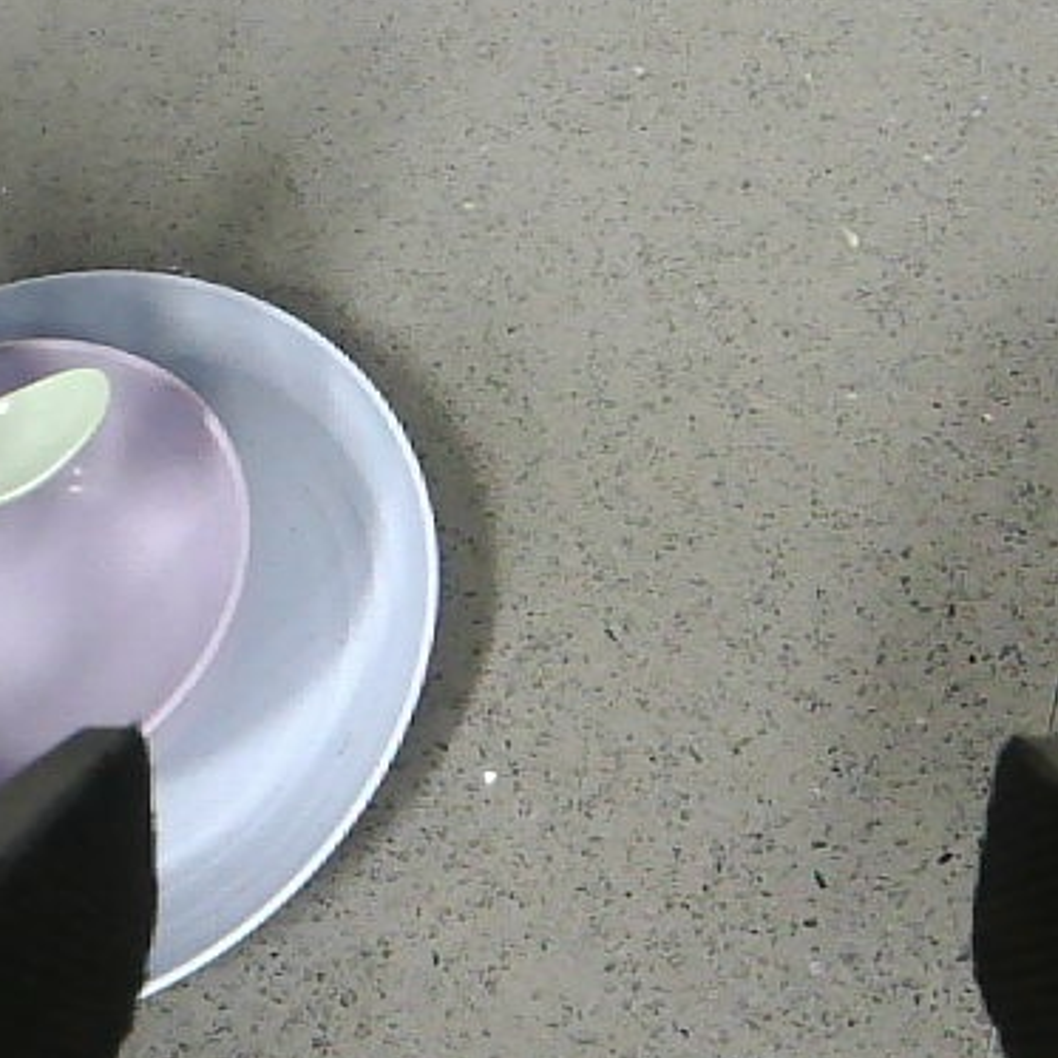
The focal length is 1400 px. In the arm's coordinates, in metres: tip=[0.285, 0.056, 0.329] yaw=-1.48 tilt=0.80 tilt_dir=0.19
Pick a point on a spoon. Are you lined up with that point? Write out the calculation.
Spoon: at (18, 441)
Going straight down, the gripper lands at: (660, 1026)
Gap right in the picture ≈ -0.159 m
Gap up in the picture ≈ 0.134 m
Picture right, in the arm's axes = (cos(yaw), sin(yaw)) = (cos(-1.48), sin(-1.48)) = (0.091, -0.996)
Picture up, in the arm's axes = (-sin(yaw), cos(yaw)) = (0.996, 0.091)
Move = gap right × picture right + gap up × picture up = -0.159 × (0.091, -0.996) + 0.134 × (0.996, 0.091) = (0.119, 0.171) m
Target = tip + move = (0.285, 0.056) + (0.119, 0.171) = (0.404, 0.227) m
Distance to move = √(0.119² + 0.171²) = 0.208 m
Lined up (within 0.02 m)? 0.208 ≥ 0.02, so no
